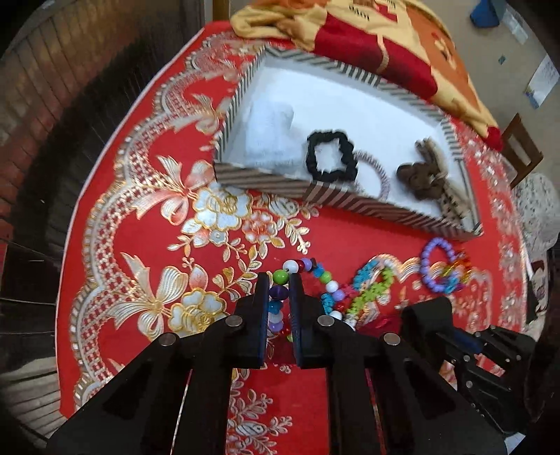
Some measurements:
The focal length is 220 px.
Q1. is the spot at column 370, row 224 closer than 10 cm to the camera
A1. no

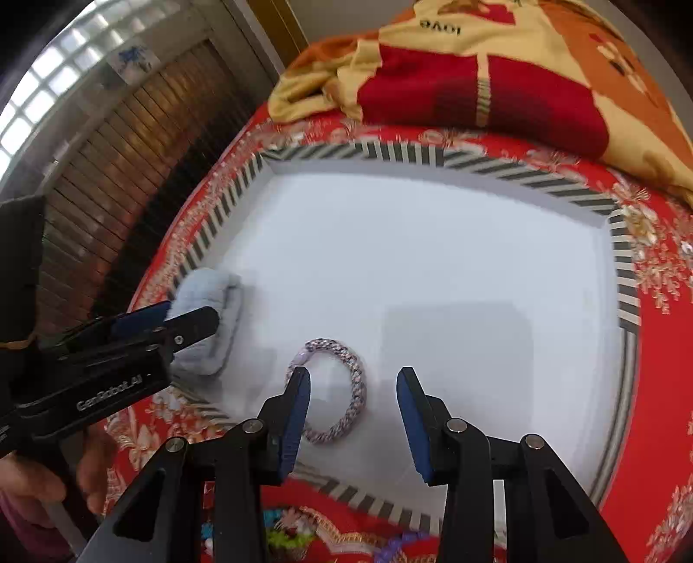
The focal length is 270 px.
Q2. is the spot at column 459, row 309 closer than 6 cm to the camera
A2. no

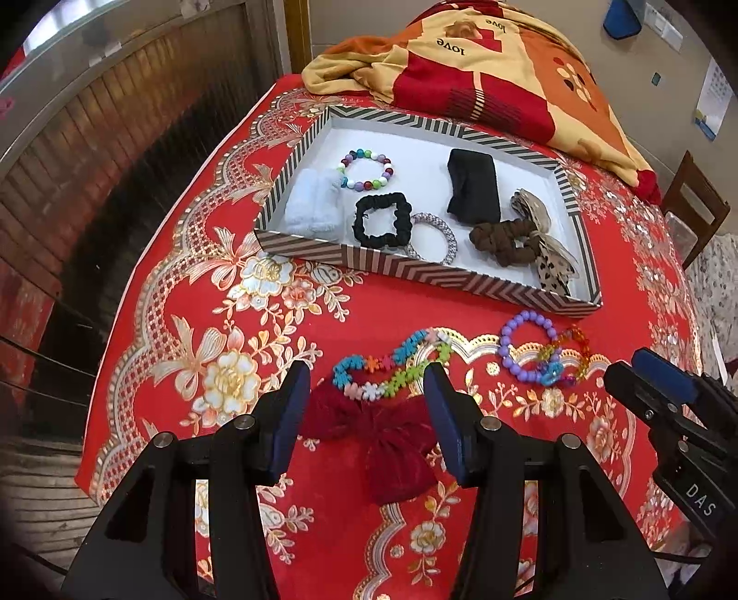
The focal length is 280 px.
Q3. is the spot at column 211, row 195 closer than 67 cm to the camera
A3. yes

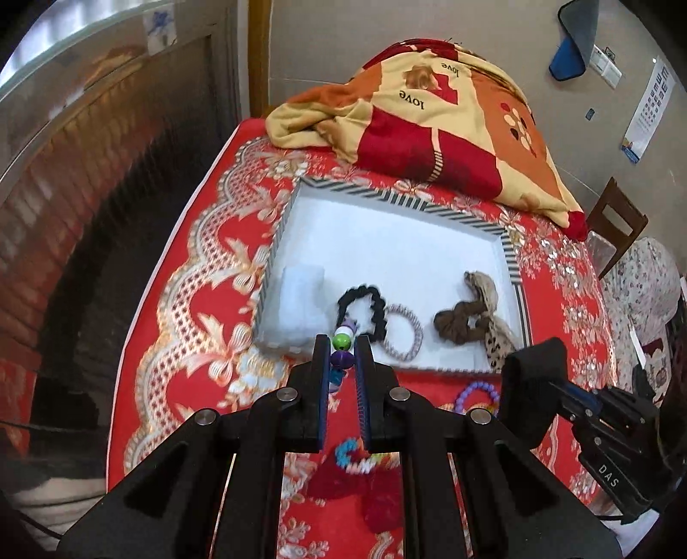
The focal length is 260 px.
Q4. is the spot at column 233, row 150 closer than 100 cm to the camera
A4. yes

